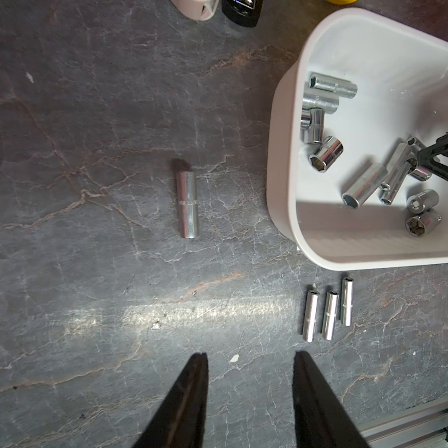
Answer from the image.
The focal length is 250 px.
Measured along the approach axis, the fingertips are short of the short socket at (330, 150) by 6 in.
You point straight at the short socket at (330, 150) after moving 3 in right and 2 in up.
